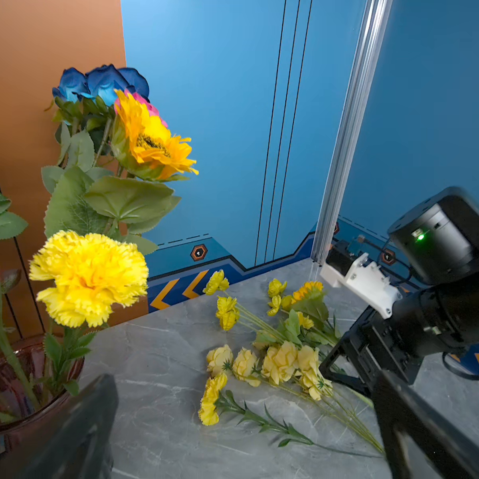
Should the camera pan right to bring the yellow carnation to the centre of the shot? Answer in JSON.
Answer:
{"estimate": "no"}
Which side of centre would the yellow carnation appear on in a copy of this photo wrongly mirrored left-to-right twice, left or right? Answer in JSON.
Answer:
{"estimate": "left"}
